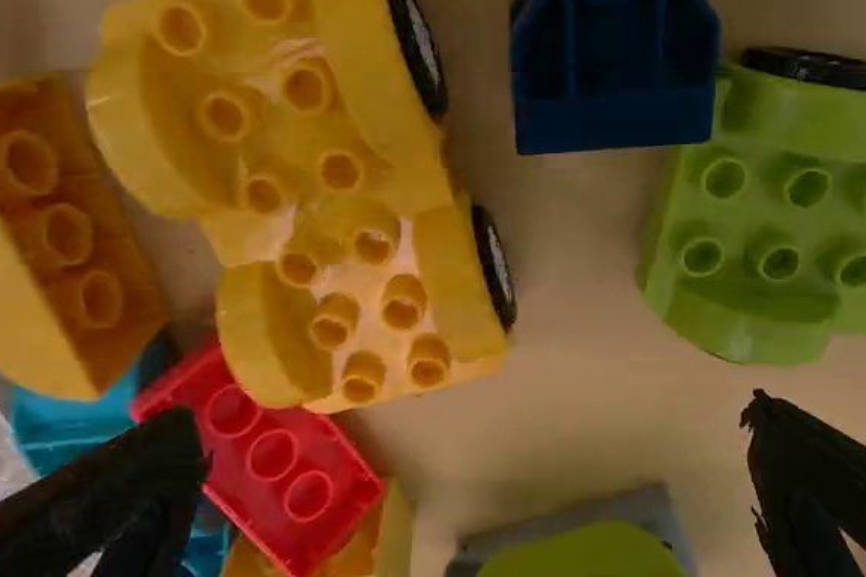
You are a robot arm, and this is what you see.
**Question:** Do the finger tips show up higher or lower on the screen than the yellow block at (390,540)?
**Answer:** Higher

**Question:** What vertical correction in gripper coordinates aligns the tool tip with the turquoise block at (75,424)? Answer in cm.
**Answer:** down: 3.5

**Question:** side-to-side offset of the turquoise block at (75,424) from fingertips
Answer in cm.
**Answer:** left: 9.8

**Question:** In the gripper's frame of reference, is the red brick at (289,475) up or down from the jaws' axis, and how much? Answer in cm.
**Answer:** down: 5.3

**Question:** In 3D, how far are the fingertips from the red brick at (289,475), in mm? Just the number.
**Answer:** 81

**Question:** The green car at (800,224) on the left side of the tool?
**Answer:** No

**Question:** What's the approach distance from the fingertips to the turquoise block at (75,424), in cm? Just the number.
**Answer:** 3.6

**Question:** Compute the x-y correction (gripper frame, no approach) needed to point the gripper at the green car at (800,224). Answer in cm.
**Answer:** right: 6.4; up: 2.2

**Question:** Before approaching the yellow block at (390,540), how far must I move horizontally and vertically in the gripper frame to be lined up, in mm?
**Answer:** left: 24; down: 76

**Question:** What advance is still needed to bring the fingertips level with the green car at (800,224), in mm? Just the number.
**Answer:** 33

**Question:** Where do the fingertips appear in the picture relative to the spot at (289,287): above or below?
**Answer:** Below

